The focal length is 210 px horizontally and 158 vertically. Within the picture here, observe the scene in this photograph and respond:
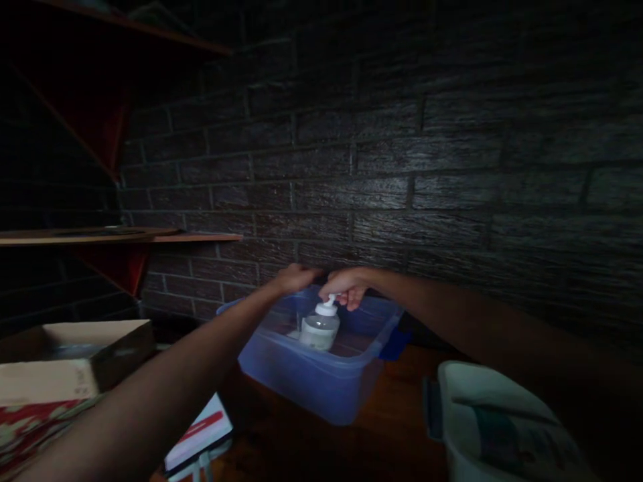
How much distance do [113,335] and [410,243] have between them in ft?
3.021

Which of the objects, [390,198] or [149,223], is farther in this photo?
[149,223]

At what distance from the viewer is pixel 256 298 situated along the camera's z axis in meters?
0.307

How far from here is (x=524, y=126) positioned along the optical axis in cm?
35.8

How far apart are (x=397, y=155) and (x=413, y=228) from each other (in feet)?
0.738

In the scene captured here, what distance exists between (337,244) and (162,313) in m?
0.984

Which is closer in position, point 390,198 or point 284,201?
point 390,198

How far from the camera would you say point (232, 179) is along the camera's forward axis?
68.2cm

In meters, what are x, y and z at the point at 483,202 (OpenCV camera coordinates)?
(0.343, -0.109, 0.414)

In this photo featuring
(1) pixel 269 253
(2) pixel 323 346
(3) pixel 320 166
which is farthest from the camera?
(1) pixel 269 253

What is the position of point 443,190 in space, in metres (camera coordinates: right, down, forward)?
(0.270, -0.149, 0.442)

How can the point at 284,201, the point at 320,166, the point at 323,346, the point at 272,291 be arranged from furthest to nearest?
the point at 284,201
the point at 320,166
the point at 323,346
the point at 272,291

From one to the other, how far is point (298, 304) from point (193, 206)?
0.565 metres

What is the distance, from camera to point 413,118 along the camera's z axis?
0.439 metres

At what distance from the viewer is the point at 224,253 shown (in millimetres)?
769

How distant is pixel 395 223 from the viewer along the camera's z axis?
0.504 m

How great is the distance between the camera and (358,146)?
50.5cm

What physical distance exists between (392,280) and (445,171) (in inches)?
14.20

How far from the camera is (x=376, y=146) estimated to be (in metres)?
0.488

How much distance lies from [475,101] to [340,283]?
528 millimetres

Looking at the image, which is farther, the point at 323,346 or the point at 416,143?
the point at 416,143

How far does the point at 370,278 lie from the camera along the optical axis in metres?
0.305

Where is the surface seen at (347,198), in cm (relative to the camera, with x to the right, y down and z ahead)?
(6.9, -14.3, 54.3)
